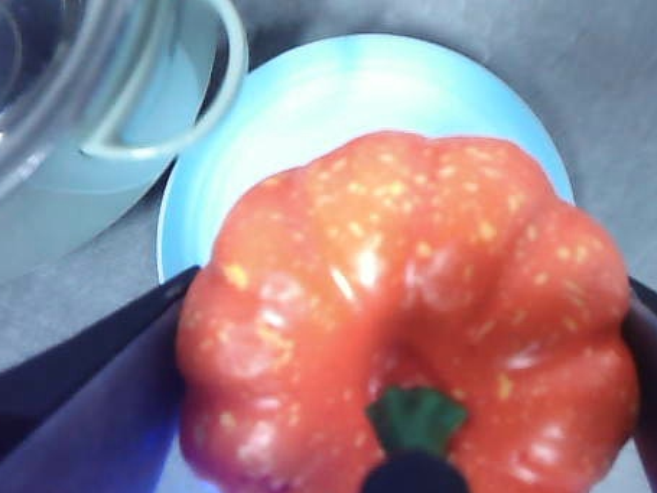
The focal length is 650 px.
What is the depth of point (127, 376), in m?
0.093
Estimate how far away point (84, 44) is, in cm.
20.0
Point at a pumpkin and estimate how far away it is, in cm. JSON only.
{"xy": [407, 311], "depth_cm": 9.2}
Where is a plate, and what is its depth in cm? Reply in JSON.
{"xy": [348, 97], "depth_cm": 33.7}
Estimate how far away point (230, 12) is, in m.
0.218
